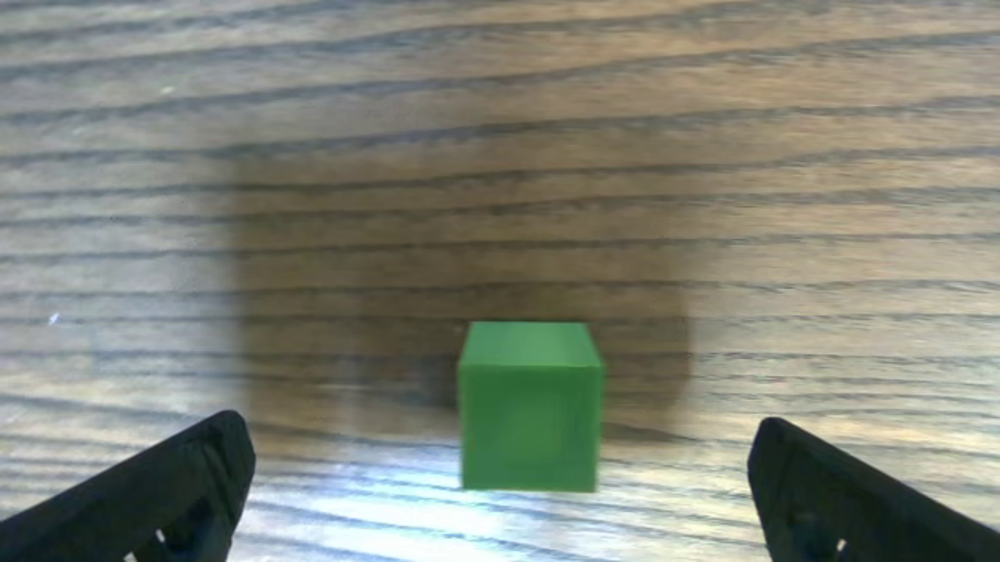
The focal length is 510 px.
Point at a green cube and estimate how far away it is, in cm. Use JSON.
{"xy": [530, 403], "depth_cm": 9.7}
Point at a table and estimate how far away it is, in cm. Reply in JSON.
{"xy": [813, 141], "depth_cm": 11.3}
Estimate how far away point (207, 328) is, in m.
0.124
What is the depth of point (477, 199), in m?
0.117
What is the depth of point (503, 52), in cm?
11.1
